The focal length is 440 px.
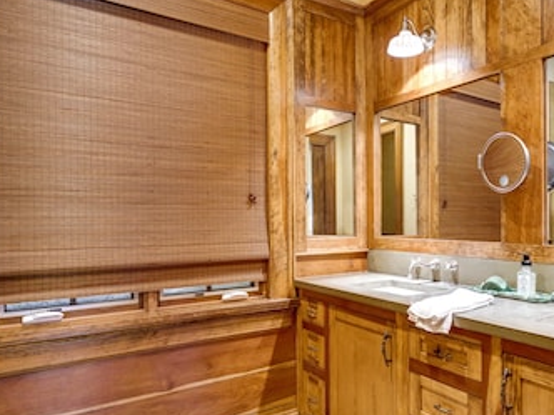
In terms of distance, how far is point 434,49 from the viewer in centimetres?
238

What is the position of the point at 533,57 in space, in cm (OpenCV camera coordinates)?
(115, -67, 183)

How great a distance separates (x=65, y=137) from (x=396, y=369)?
1.72 m

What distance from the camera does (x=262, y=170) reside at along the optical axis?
8.32ft

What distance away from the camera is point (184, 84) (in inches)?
92.2

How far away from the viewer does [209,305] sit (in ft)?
7.78

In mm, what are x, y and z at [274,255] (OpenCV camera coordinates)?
(8, 280, 2533)

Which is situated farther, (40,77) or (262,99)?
(262,99)

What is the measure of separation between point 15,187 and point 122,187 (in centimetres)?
39

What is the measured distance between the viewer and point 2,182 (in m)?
2.00

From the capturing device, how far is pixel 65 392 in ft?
6.83

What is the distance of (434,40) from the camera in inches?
93.6

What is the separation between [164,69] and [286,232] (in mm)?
1038

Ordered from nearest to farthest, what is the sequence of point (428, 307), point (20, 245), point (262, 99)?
point (428, 307) < point (20, 245) < point (262, 99)

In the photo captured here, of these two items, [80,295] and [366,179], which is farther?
[366,179]

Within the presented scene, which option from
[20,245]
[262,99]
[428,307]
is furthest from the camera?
[262,99]

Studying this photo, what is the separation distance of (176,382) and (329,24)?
7.35ft

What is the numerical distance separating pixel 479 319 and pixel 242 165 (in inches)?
59.8

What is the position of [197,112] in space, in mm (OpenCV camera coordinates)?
(-372, -474, 2365)

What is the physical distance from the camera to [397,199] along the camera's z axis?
2669 mm

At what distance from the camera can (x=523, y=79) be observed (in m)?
1.88

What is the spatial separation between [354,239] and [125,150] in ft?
4.64

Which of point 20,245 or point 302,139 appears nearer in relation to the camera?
point 20,245
